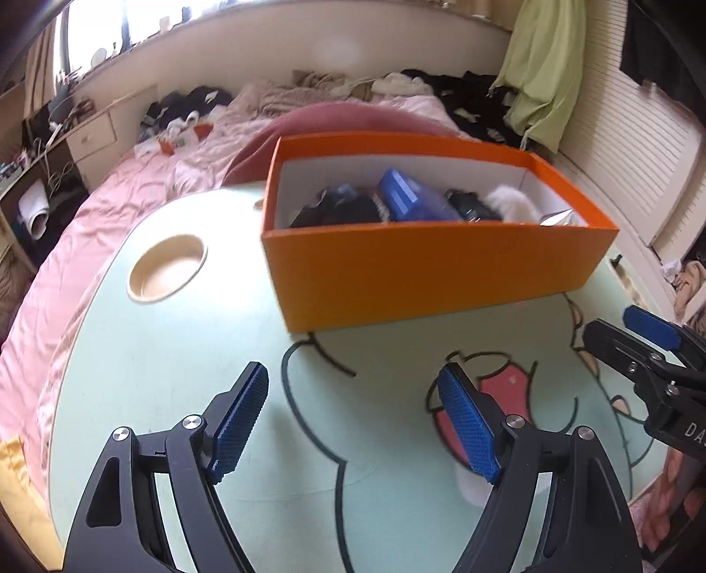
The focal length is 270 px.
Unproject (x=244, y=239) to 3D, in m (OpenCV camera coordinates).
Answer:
(-0.087, -0.046, 0.203)

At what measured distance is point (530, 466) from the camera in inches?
1.99

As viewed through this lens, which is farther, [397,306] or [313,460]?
[397,306]

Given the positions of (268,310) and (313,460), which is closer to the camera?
(313,460)

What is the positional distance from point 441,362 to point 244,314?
0.118 meters

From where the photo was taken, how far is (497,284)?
14.5cm

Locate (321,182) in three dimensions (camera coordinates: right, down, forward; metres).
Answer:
(-0.026, -0.093, 0.207)

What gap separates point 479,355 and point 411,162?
0.162 meters

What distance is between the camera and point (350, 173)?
20.7 centimetres

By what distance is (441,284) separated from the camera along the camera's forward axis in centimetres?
13.7

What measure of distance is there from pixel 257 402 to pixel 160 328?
0.103m

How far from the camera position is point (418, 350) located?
5.70 inches

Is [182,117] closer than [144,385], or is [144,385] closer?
[144,385]

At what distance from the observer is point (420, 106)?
596 mm

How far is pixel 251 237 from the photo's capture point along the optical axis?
205 millimetres

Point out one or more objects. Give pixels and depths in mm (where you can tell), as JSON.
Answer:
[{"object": "box", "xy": [423, 269], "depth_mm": 126}, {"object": "table", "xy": [185, 352], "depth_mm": 139}, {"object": "sheet", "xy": [84, 246]}]

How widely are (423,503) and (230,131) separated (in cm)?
99.5

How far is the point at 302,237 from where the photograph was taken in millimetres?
102
